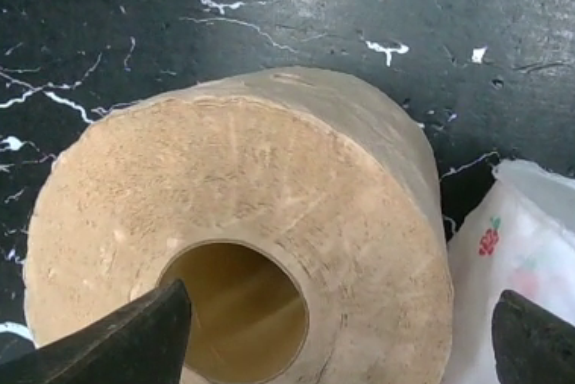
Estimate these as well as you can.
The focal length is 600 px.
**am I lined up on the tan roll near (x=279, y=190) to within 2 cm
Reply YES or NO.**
NO.

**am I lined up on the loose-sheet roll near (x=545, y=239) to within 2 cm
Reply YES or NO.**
NO.

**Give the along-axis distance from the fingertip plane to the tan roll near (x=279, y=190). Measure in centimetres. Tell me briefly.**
The tan roll near (x=279, y=190): 1.2 cm.

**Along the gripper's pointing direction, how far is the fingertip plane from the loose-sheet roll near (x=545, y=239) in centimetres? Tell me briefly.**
Roughly 1.2 cm ahead of the tips.

